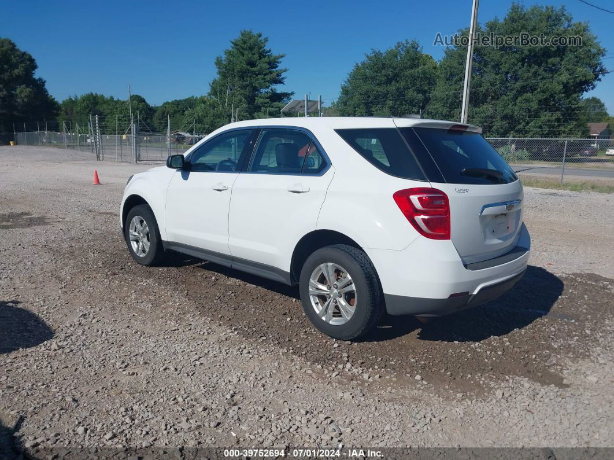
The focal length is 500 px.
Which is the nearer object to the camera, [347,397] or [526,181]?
[347,397]

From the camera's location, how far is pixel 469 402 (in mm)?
3297

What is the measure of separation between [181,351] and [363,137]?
227cm

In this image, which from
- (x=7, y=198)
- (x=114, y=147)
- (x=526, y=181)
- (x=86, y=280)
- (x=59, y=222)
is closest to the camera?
(x=86, y=280)

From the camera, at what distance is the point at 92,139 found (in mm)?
36656

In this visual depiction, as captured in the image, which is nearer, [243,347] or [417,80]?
[243,347]

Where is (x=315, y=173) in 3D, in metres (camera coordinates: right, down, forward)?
(0.07, -0.48, 4.23)

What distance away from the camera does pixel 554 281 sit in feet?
19.1

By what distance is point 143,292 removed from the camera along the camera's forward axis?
5309 mm

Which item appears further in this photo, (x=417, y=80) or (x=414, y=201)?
(x=417, y=80)

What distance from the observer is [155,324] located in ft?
14.7

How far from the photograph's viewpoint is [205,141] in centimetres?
548

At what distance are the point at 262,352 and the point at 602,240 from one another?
671 centimetres

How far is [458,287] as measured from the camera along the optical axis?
3.60 m

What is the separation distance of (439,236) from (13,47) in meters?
77.9

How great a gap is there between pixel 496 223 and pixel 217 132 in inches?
120

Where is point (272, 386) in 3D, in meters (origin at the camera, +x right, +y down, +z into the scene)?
(-0.24, 1.09, 3.45)

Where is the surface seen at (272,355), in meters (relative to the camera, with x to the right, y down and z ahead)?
(-0.28, 0.99, 3.92)

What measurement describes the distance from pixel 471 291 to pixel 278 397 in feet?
5.24

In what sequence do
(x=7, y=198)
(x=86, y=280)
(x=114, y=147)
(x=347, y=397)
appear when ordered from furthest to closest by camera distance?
(x=114, y=147) > (x=7, y=198) > (x=86, y=280) > (x=347, y=397)

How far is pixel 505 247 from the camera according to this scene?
13.5 feet

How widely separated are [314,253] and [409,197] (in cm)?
100

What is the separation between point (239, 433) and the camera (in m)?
2.91
